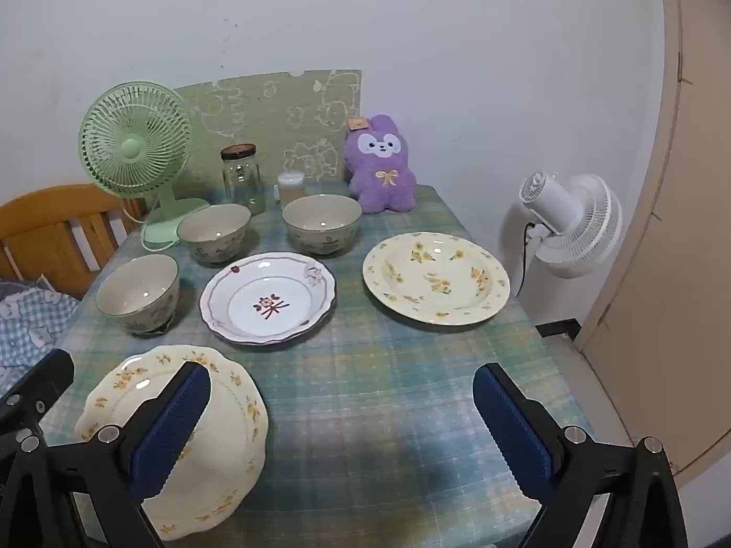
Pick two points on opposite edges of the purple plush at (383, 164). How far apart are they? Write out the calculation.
Real span ≈ 11.5 cm
Edge pixels: (352, 173), (407, 159)
Span in the image = √((407 − 352)² + (173 − 159)²) = 57 px
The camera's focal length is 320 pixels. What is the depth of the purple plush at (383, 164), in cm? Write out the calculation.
Distance = focal length × real span ÷ span in the image = 320 × 11.5 ÷ 57 = 64.6 cm
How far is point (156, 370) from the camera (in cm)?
30.7
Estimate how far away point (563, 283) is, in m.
1.044
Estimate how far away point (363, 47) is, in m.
0.559
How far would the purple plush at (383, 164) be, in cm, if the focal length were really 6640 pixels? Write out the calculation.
Distance = focal length × real span ÷ span in the image = 6640 × 11.5 ÷ 57 = 1339.6 cm
